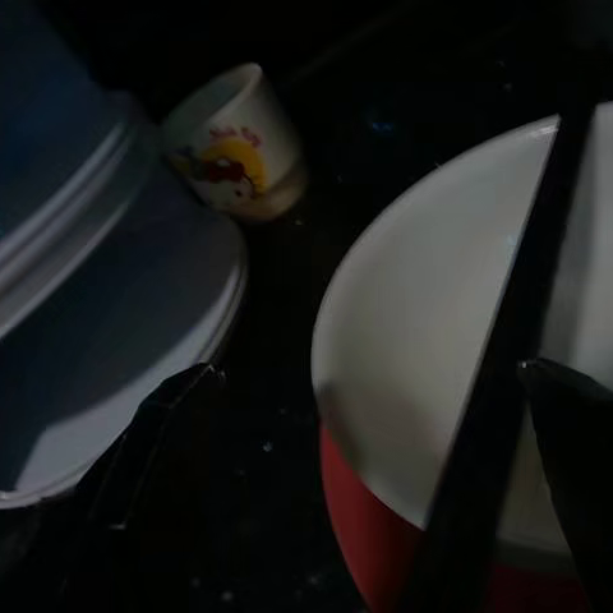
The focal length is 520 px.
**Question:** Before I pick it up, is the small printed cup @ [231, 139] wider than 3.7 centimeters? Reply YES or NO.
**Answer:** YES

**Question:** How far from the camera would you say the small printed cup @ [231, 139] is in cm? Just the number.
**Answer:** 31.3

